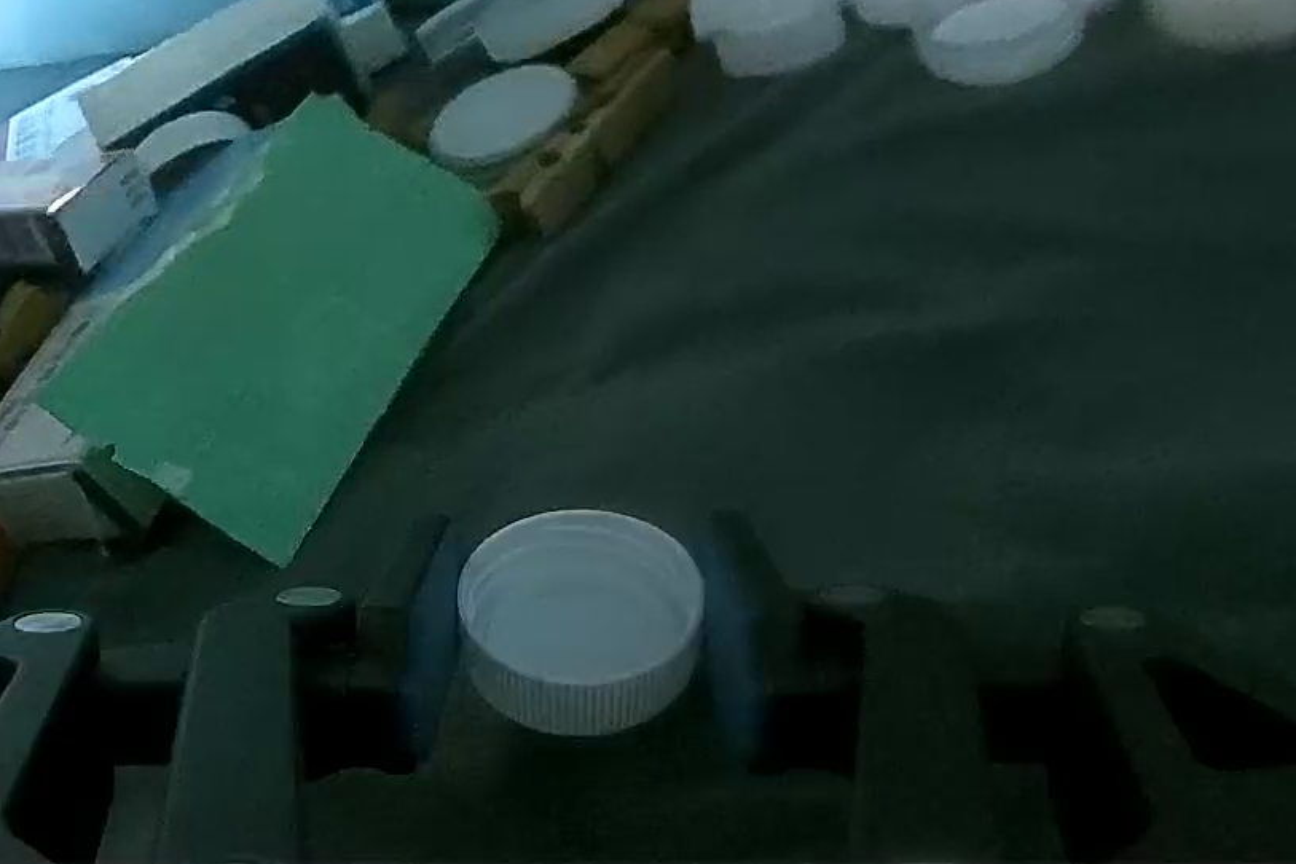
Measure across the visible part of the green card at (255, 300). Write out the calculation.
True span ≈ 5.0 cm
Edge pixels: (176, 249), (396, 390)
Span in the image = √((396 - 176)² + (390 - 249)²) = 261 px
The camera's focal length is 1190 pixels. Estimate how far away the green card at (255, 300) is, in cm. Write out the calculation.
Depth = focal length × true span / span in the image = 1190 × 5.0 / 261 = 22.8 cm
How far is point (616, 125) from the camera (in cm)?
27.0
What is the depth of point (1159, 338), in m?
0.173
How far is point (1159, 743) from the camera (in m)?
0.068
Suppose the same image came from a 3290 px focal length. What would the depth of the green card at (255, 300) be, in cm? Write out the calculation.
Depth = focal length × true span / span in the image = 3290 × 5.0 / 261 = 63.0 cm
